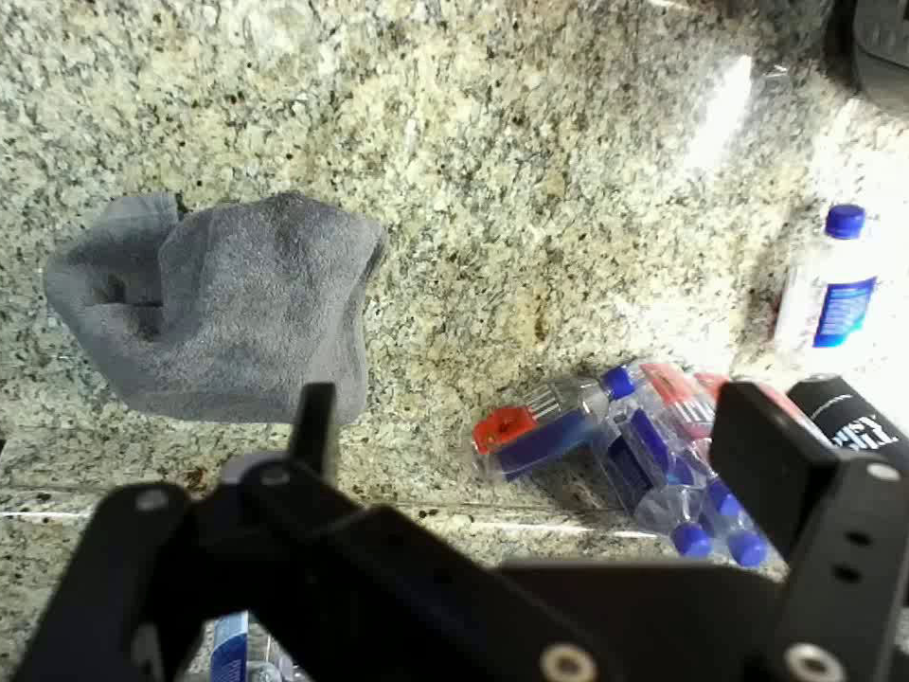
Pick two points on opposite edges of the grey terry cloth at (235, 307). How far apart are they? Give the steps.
Actual size: about 22.5 cm
Opposite edges: (54, 307), (360, 307)
Apparent size = 360 - 54 = 306 px
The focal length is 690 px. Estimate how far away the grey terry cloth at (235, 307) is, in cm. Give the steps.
Distance = focal length * actual size / apparent size = 690 * 22.5 / 306 = 50.7 cm
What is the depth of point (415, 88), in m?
0.542
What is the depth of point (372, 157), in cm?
56.7
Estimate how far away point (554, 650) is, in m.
0.071
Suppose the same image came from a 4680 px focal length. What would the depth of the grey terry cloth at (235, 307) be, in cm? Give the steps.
Distance = focal length * actual size / apparent size = 4680 * 22.5 / 306 = 344.1 cm
